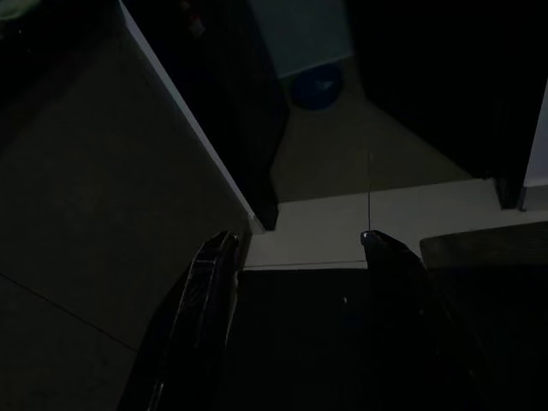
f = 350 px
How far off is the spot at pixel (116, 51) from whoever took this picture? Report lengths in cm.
Approx. 68.1 centimetres.

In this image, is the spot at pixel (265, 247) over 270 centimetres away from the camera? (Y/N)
N.

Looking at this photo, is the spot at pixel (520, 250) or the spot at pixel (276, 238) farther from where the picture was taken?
The spot at pixel (276, 238).

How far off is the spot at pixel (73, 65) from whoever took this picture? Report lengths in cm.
Approx. 59.0 centimetres.

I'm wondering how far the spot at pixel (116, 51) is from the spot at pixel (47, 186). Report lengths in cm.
Approx. 31.2 centimetres.

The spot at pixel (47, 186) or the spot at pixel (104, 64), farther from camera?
The spot at pixel (104, 64).

